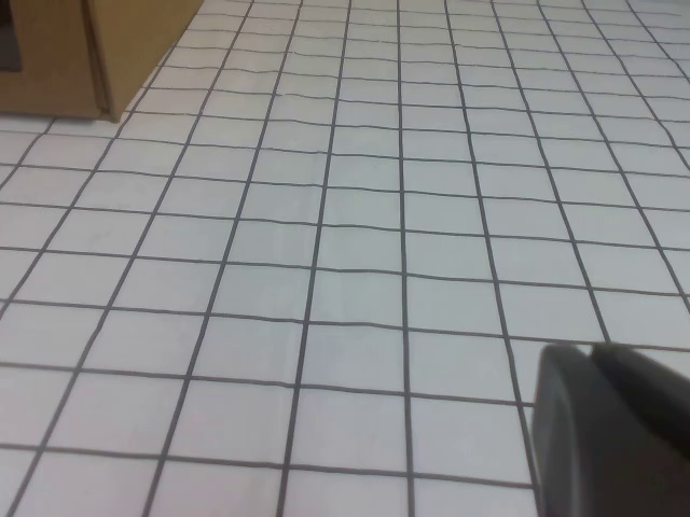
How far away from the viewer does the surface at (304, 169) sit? 414 millimetres
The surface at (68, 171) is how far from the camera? 402 millimetres
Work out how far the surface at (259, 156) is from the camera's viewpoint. 423 millimetres
